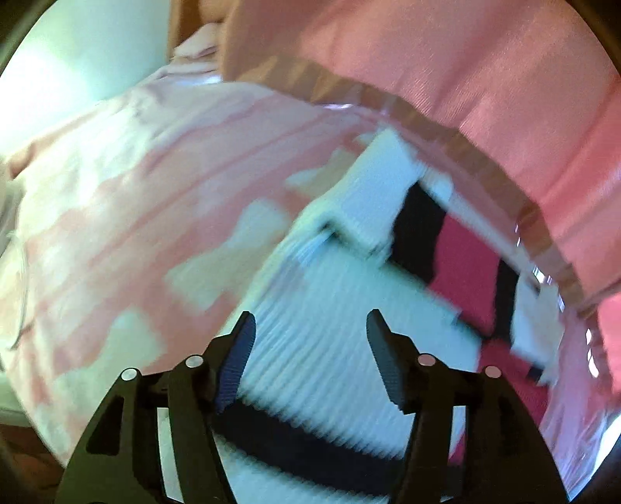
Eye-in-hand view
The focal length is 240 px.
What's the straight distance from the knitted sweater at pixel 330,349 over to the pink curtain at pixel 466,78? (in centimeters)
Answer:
My estimate is 38 centimeters.
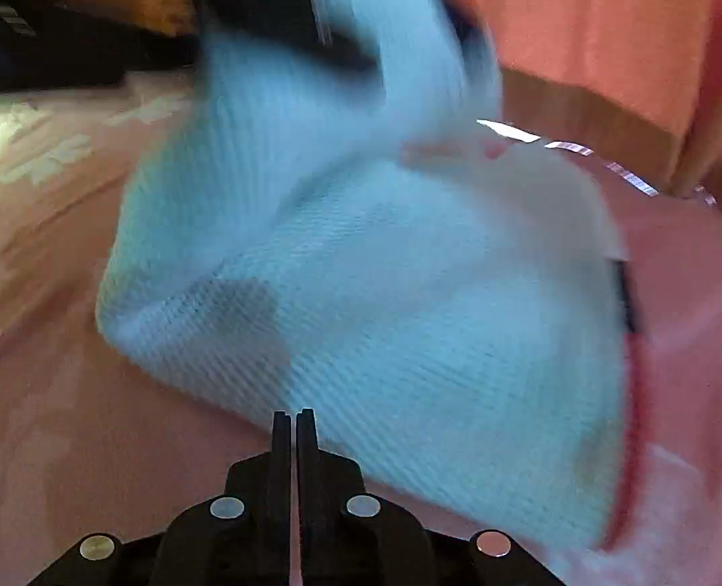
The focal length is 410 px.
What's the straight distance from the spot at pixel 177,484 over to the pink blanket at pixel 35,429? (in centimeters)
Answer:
My estimate is 8 centimeters.
